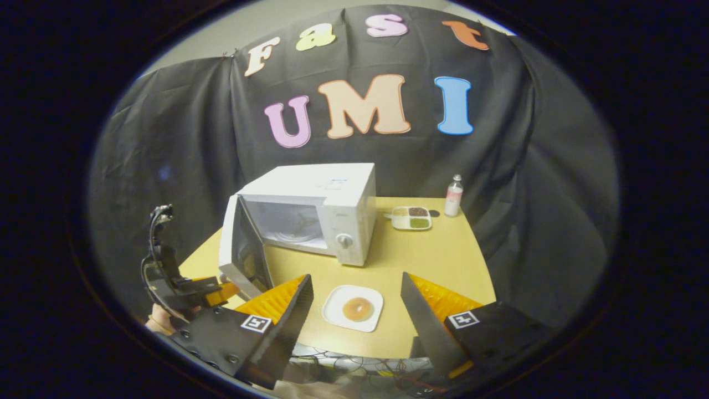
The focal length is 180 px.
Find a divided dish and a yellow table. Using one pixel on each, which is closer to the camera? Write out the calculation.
Divided dish: pixel (411, 218), depth ≈ 66.4 cm
Yellow table: pixel (443, 260), depth ≈ 46.1 cm
Depths: 46.1 < 66.4
Closer to the camera: yellow table
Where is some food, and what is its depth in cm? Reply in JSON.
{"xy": [357, 308], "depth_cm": 35.8}
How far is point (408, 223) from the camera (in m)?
0.637
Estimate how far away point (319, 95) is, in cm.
63.2
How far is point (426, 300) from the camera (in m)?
0.095
